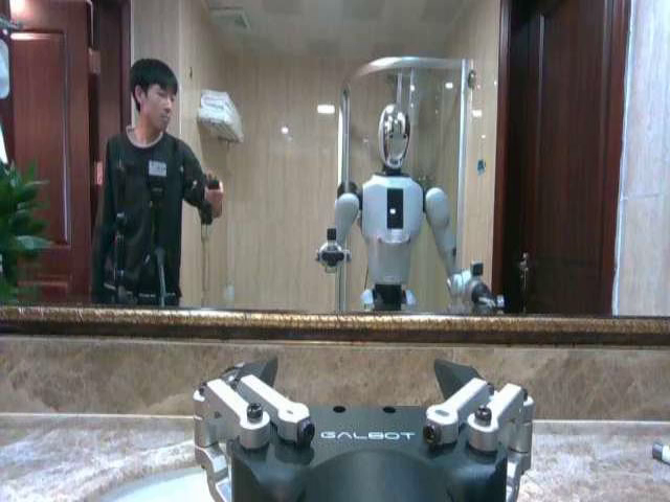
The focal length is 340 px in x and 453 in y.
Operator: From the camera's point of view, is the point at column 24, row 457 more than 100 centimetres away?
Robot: No.
